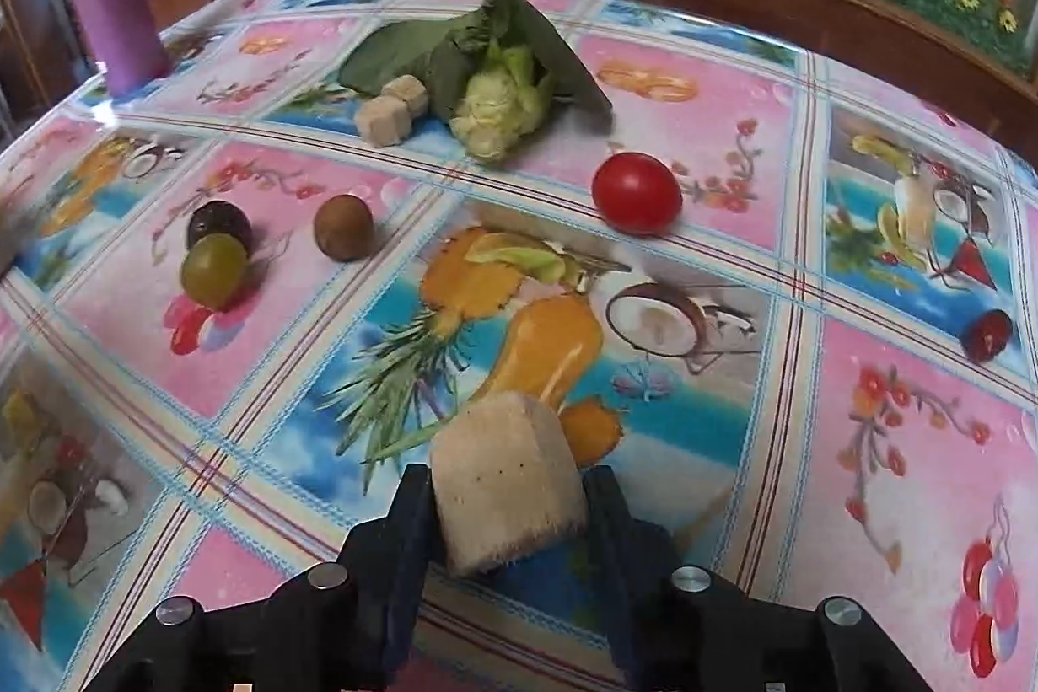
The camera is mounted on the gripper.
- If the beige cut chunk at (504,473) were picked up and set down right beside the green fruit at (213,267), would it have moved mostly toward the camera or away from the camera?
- away from the camera
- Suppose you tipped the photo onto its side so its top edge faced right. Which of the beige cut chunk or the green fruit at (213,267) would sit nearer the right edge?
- the green fruit
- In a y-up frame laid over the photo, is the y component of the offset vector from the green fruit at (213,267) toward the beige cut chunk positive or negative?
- negative
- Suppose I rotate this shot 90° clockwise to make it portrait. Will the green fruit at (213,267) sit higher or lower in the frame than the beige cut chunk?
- higher
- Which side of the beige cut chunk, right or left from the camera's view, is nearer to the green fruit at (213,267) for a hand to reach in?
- left
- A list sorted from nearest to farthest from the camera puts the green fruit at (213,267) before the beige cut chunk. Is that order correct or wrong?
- wrong
